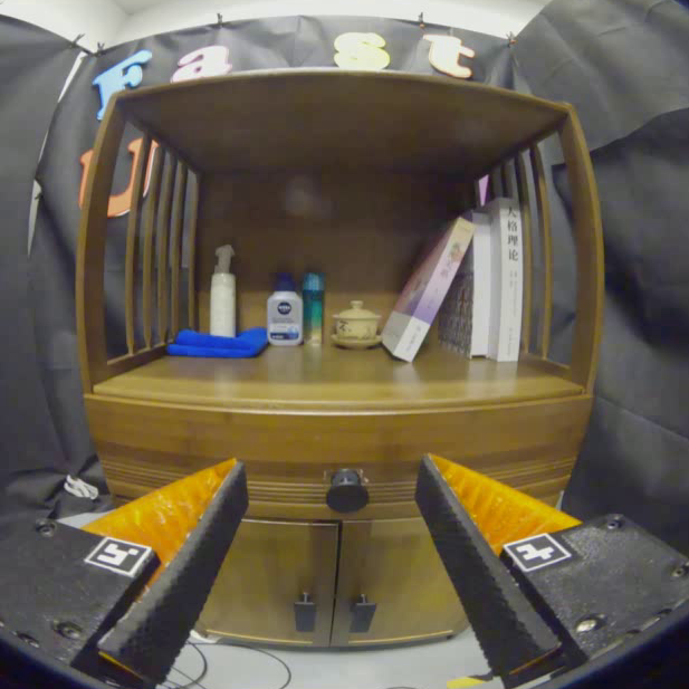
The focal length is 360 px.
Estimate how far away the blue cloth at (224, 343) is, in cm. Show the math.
True size: about 15.1 cm
Edges: (168, 345), (266, 342)
Size in pixels = sqrt((266 - 168)^2 + (345 - 342)^2) = 98 px
Depth = focal length * true size / size in pixels = 360 * 15.1 / 98 = 55.5 cm
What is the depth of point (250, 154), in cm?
53.4
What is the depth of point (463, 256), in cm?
48.2
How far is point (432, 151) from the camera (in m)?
0.516
